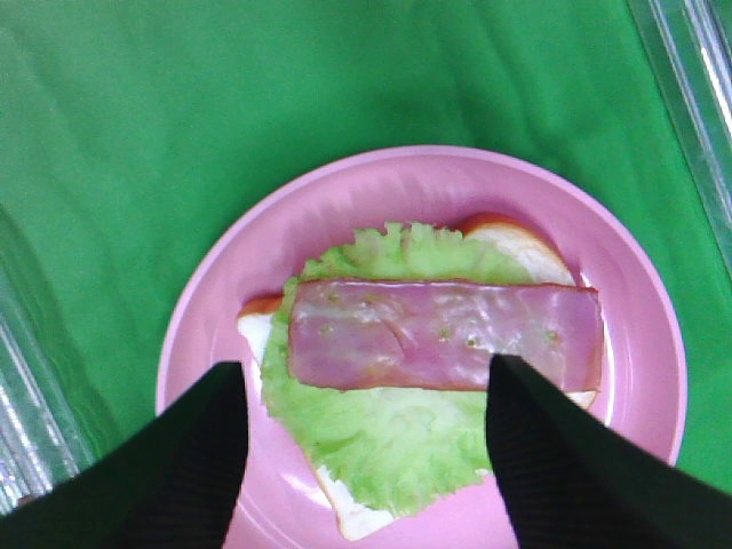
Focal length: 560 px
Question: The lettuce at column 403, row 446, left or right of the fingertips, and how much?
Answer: 1.7 cm right, roughly.

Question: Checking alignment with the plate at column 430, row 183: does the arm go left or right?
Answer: Hmm, right.

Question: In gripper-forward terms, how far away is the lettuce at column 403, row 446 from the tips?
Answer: Close to 8.5 cm.

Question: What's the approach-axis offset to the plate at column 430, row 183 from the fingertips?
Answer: 12.1 cm forward.

